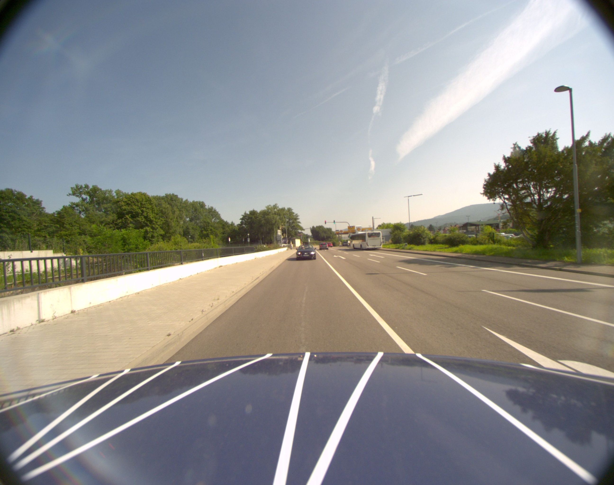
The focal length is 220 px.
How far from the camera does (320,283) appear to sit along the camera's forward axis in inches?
342

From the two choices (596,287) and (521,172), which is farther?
(521,172)

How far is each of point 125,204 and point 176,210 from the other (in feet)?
41.2

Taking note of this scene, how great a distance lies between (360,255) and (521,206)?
42.1 ft

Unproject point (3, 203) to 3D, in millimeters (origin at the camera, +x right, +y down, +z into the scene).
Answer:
(-53018, -7197, 37475)

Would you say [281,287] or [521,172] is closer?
[281,287]

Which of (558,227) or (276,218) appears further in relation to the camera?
(276,218)

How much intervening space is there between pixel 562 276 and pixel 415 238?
23.7 metres

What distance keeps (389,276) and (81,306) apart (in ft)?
33.4

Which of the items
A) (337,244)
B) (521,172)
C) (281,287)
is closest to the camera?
(281,287)

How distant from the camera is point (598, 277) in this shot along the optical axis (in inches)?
307

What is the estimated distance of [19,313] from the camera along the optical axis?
407 cm

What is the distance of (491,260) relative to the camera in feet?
44.7

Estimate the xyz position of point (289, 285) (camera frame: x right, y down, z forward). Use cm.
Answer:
(-77, 162, 868)

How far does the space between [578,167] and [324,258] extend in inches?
661

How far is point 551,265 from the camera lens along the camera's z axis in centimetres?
1045

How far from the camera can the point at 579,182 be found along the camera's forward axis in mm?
11069

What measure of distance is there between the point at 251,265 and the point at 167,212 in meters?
64.2

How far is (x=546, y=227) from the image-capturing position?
45.7 feet

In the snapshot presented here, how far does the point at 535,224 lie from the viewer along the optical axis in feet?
47.7

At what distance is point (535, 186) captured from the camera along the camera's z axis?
43.4 ft

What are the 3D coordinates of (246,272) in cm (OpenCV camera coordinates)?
(-338, 154, 1193)

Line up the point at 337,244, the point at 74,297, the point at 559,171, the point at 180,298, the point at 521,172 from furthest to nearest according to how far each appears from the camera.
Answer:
the point at 337,244 → the point at 521,172 → the point at 559,171 → the point at 180,298 → the point at 74,297
